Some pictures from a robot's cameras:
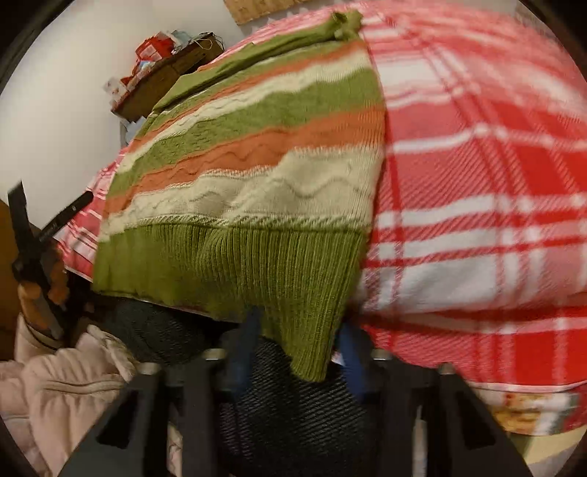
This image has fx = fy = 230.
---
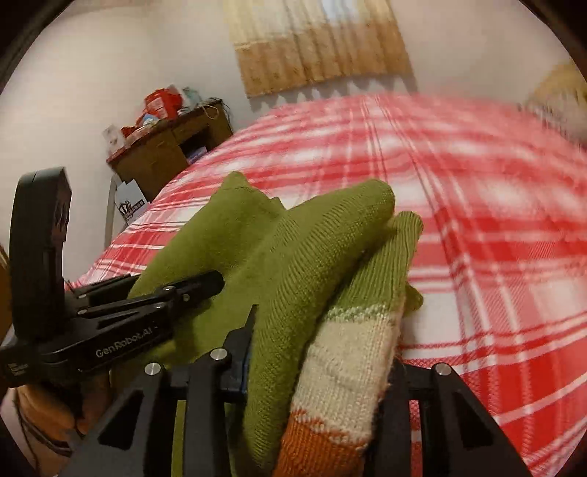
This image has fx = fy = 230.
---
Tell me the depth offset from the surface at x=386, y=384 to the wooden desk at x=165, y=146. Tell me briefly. 47 inches behind.
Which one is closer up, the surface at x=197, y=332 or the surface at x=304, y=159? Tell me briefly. Pretty sure it's the surface at x=197, y=332.
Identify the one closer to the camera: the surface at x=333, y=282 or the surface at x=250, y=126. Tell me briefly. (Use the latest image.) Closer: the surface at x=333, y=282
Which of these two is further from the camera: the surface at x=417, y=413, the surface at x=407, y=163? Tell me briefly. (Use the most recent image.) The surface at x=407, y=163 is more distant.
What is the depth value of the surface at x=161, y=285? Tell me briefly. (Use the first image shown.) Estimated at 5 inches.
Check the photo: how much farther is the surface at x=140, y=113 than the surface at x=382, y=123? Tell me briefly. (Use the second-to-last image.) 44 inches farther.
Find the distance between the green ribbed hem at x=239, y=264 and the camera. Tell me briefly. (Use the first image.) That's 4 inches.
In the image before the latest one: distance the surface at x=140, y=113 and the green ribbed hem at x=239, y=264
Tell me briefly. About 77 inches, straight-line.
